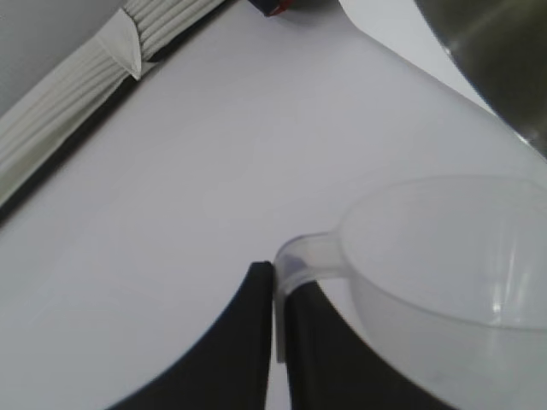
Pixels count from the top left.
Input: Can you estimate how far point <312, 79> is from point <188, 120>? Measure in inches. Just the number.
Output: 9.9
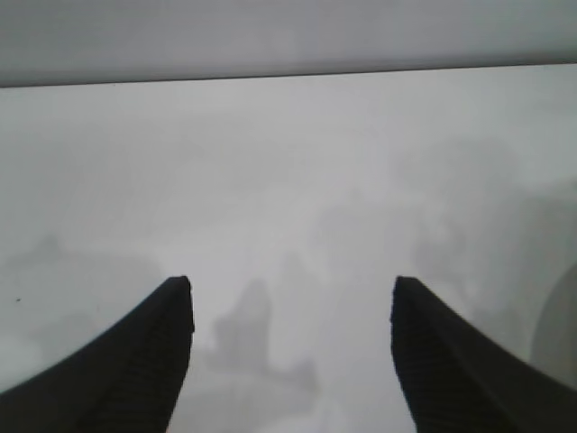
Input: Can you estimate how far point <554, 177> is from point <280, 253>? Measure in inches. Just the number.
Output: 8.5
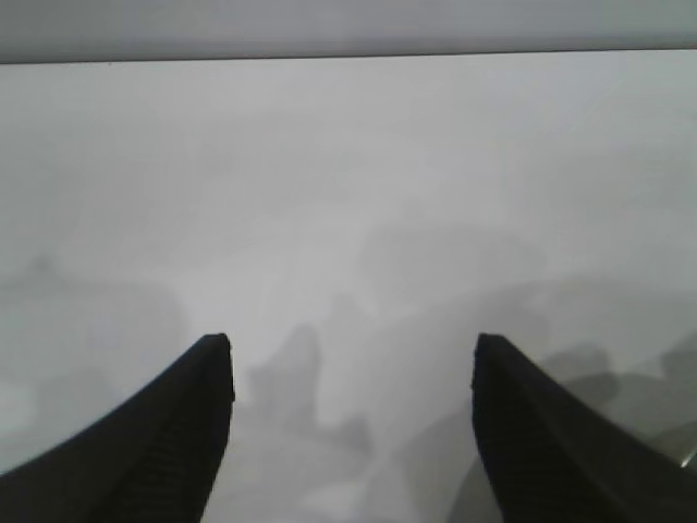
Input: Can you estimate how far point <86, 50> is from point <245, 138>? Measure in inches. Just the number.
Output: 3.3
